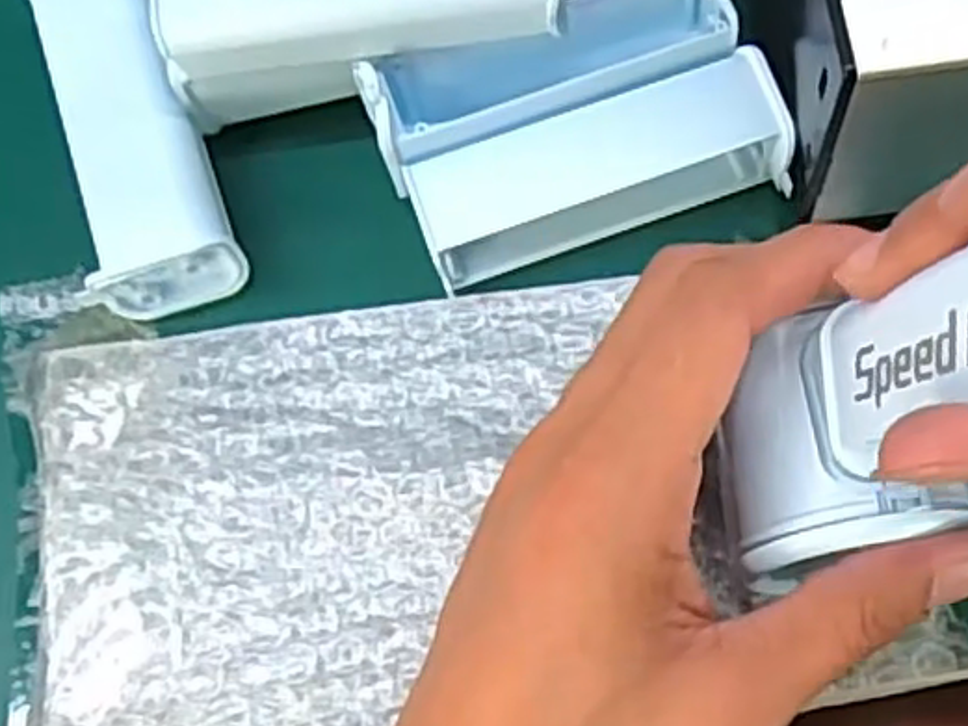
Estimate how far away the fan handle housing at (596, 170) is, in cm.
31.3
